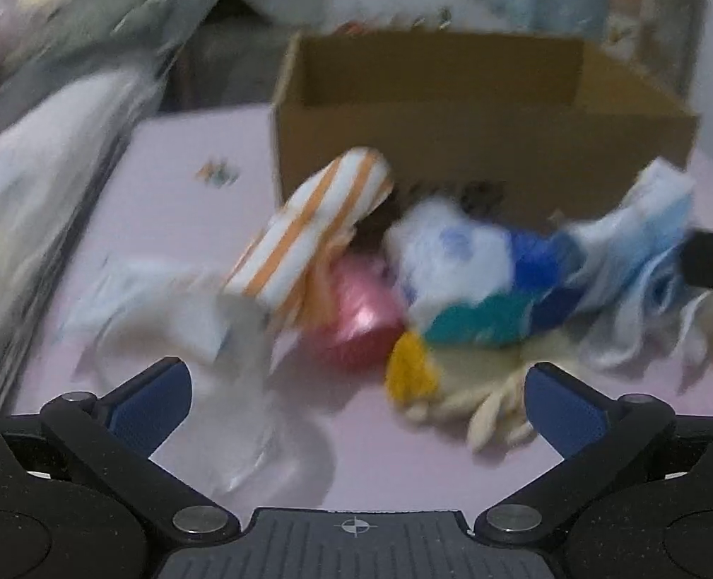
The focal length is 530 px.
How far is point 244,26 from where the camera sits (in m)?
2.788

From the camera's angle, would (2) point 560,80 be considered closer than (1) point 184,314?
No

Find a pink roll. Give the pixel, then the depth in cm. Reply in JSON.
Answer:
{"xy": [363, 319], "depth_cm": 26.9}

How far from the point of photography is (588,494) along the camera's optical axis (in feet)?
0.218

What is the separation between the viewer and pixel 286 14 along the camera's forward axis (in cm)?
270.5

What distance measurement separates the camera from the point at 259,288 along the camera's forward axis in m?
0.235

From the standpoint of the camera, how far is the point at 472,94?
50.1cm

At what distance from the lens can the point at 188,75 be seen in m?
1.641

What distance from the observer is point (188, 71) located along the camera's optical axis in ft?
5.389

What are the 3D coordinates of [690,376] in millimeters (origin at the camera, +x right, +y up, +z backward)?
(206, -58, -280)

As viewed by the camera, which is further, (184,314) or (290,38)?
(290,38)

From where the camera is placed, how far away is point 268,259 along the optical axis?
24.5cm

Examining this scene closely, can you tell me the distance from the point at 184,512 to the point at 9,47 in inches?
35.49

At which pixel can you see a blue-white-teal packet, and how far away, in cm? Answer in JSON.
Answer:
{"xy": [468, 284], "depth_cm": 23.6}

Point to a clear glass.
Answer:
(229, 363)

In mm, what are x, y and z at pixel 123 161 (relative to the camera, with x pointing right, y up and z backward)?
(-248, 132, -514)

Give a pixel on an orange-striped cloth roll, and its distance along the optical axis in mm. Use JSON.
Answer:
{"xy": [314, 220], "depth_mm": 273}

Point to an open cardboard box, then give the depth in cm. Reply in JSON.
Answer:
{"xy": [482, 130], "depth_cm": 31.9}

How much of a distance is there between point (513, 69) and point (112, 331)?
447mm

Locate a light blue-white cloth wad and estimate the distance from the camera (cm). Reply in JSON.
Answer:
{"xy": [646, 255], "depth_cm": 26.6}

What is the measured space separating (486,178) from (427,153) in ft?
0.149

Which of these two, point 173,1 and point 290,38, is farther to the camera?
point 290,38

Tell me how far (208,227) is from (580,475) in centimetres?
37.9
